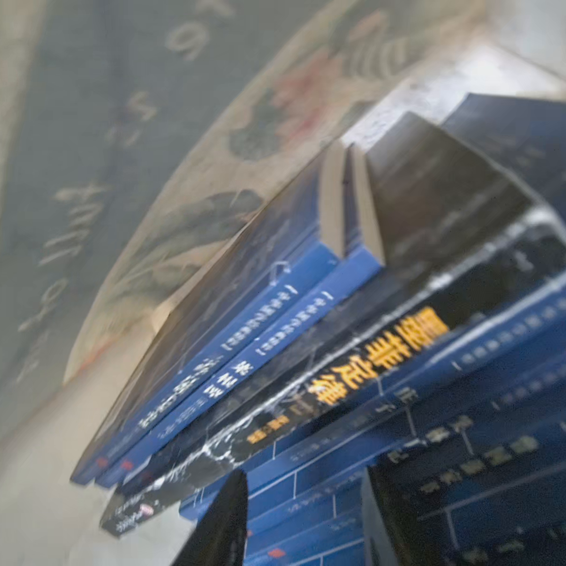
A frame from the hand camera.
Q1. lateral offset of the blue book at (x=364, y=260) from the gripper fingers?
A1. 1.3 cm to the right

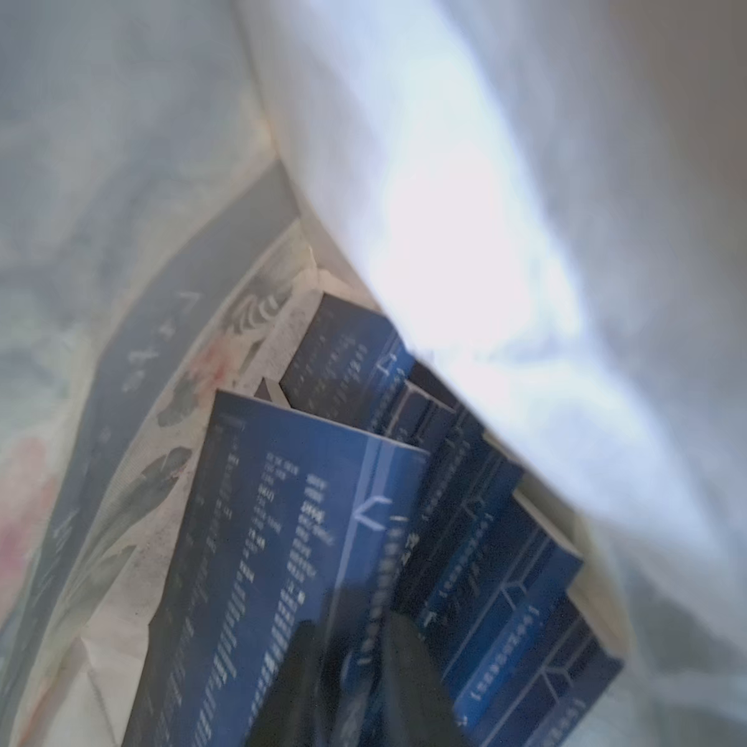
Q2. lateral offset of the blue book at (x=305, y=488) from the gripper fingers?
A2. 1.2 cm to the left

